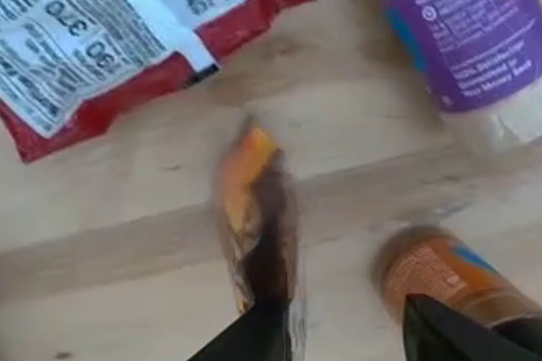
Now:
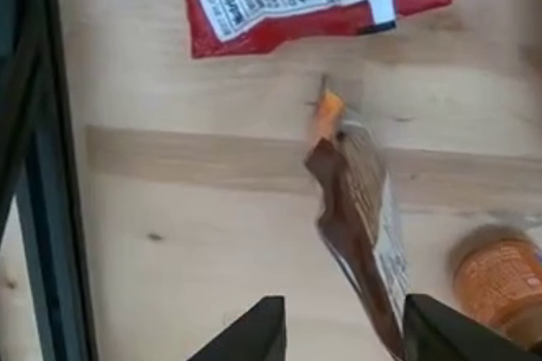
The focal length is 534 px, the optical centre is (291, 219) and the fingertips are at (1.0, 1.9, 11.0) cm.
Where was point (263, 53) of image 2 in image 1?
[98, 135]
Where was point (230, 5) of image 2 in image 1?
[39, 99]
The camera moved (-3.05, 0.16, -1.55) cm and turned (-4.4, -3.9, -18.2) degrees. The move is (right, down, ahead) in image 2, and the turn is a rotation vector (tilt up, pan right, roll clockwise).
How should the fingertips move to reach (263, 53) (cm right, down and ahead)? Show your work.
Match in image 1: (98, 135)
Lens distortion: small
Without the rotation = (98, 135) rotated by (4.4, 3.9, 18.2) degrees = (176, 44)
Shift in x = 176 − 263 = -87 px
Pixels from centre = 176 − 291 = -115 px
Depth = (focal length × move right − pixels from centre × move ahead) / shift = (534 × (-3.05) − (-115) × (-1.55)) / (-87) = (-1628.7 − 178.25) / (-87) = -1806.95 / (-87) = 20.8 cm
Right of the camera = (x − centre x) × depth / focal length = (263 − 291) × 20.8 / 534 = -1.1 cm
Down from the camera = (y − centre y) × depth / focal length = (53 − 219) × 20.8 / 534 = -6.5 cm
From the fingertips = (right, down, depth) − fingertips = (-1.1, -6.5, 20.8) − (1.0, 1.9, 11.0) = (-2.1, -8.4, 9.8) cm
Is that point where the fingertips would close? no
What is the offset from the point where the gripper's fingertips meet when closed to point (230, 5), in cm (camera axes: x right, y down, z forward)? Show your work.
Match in image 1: (39, 99)
Lens distortion: small
Without the rotation = (39, 99) rotated by (4.4, 3.9, 18.2) degrees = (132, -8)
Shift in x = 132 − 230 = -98 px
Pixels from centre = 132 − 291 = -159 px
Depth = (focal length × move right − pixels from centre × move ahead) / shift = (534 × (-3.05) − (-159) × (-1.55)) / (-98) = (-1628.7 − 246.45) / (-98) = -1875.15 / (-98) = 19.1 cm
Right of the camera = (x − centre x) × depth / focal length = (230 − 291) × 19.1 / 534 = -2.2 cm
Down from the camera = (y − centre y) × depth / focal length = (5 − 219) × 19.1 / 534 = -7.7 cm
From the fingertips = (right, down, depth) − fingertips = (-2.2, -7.7, 19.1) − (1.0, 1.9, 11.0) = (-3.2, -9.6, 8.1) cm
Is that point where the fingertips would close? no
